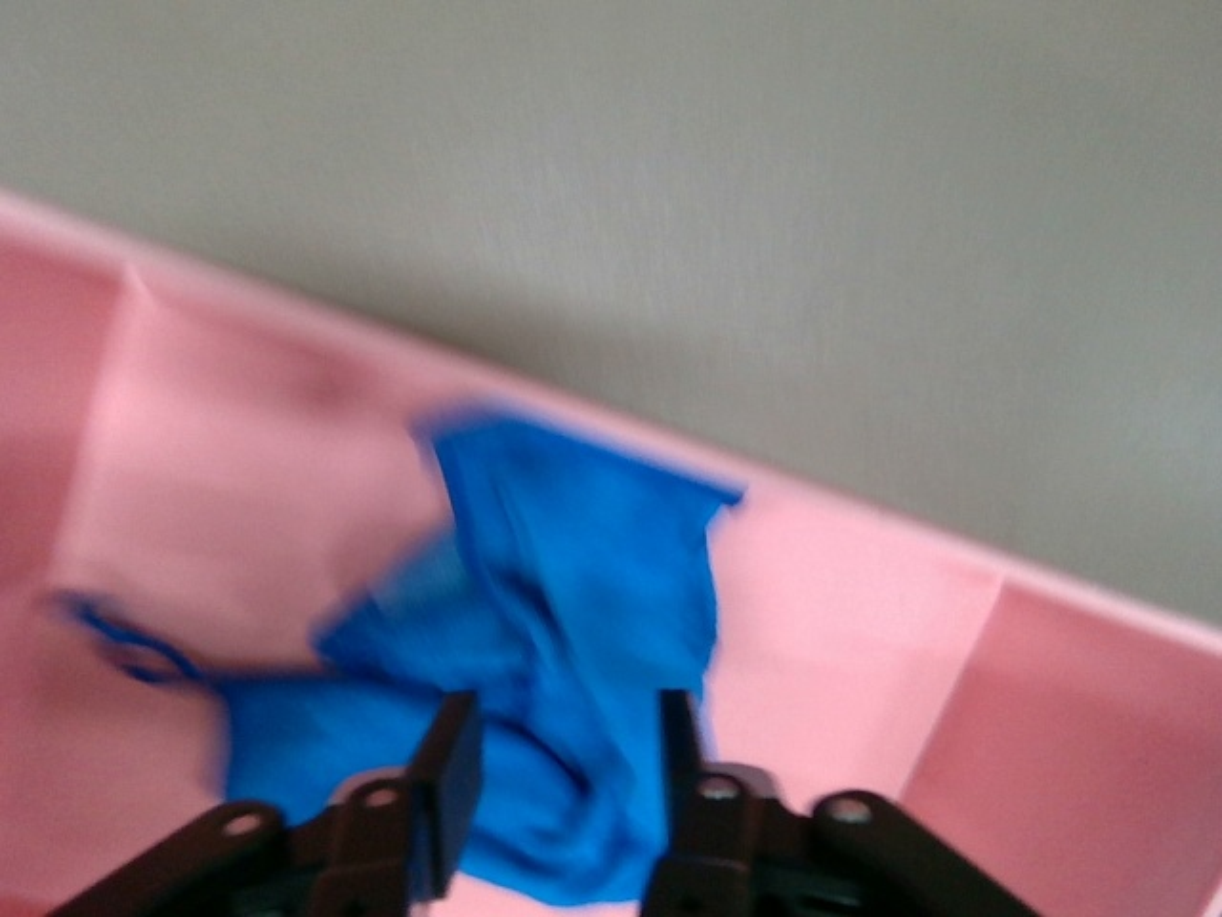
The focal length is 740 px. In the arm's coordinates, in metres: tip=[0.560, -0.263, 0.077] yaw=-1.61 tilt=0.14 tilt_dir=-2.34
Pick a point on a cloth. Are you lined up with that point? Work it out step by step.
Cloth: pixel (573, 593)
Going straight down, the gripper lands at: (559, 648)
Offset right in the image ≈ 0.003 m
Offset up in the image ≈ 0.017 m
Image right, in the arm's axes = (cos(yaw), sin(yaw)) = (cos(-1.61), sin(-1.61)) = (-0.039, -0.999)
Image up, in the arm's axes = (-sin(yaw), cos(yaw)) = (0.999, -0.039)
Move = offset right * image right + offset up * image up = 0.003 * (-0.039, -0.999) + 0.017 * (0.999, -0.039) = (0.017, -0.004) m
Goal = tip + move = (0.560, -0.263) + (0.017, -0.004) = (0.577, -0.267) m
Length of the move = sqrt(0.017^2 + (-0.004)^2) = 0.017 m
Lined up (within 0.02 m)? 0.017 < 0.02, so yes
